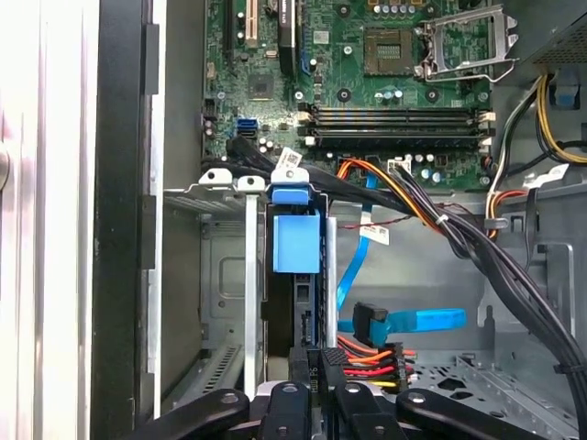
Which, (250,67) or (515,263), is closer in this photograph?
(515,263)

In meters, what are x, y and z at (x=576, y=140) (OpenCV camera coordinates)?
(0.249, -0.073, 0.314)

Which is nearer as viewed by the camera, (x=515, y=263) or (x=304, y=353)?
(x=304, y=353)

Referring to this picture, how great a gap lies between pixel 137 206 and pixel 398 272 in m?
0.238

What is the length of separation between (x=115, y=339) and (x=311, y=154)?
210 mm

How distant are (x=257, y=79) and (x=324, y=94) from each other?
5.9 centimetres

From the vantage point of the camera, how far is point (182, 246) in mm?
261

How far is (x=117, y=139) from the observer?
0.498 feet

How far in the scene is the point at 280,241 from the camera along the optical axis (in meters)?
0.164

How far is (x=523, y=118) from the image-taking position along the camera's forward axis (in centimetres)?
31.3

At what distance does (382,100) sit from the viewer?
1.013 ft

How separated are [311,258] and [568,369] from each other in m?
0.148

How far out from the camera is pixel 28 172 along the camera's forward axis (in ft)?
1.082

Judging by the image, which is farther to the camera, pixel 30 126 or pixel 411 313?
pixel 30 126

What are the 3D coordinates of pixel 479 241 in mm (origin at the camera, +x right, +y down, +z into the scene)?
(122, 11, 235)

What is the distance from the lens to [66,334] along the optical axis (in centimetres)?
32.4

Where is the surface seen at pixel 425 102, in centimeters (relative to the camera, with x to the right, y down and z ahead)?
(11.4, -10.4, 30.8)

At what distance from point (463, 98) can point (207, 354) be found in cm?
31.0

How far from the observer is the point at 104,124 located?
0.498ft

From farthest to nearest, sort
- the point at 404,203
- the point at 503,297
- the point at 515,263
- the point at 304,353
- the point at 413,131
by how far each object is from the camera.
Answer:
the point at 413,131
the point at 404,203
the point at 515,263
the point at 503,297
the point at 304,353

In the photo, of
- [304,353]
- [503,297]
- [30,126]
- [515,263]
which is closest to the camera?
[304,353]

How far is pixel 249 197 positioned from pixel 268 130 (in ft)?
0.506

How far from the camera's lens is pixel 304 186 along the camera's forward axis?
16.7cm
